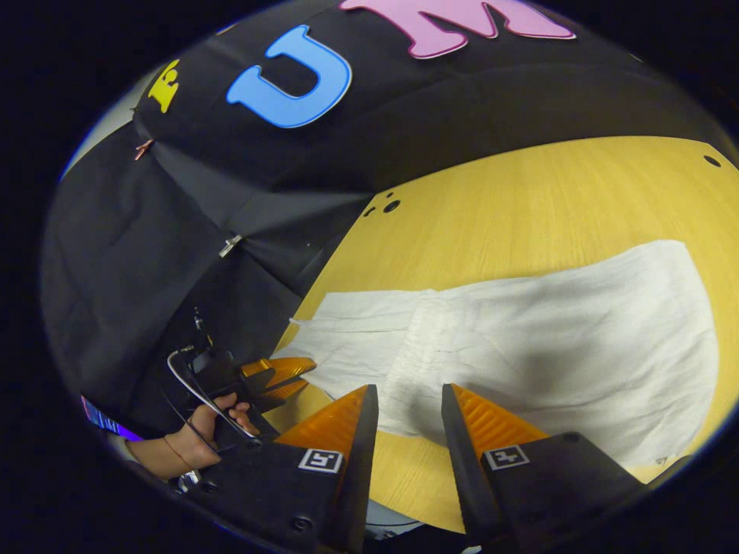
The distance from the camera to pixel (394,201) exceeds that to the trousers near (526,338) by 49.8 centimetres.
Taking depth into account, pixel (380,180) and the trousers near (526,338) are 64.8 centimetres apart.
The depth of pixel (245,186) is 77.5 centimetres.
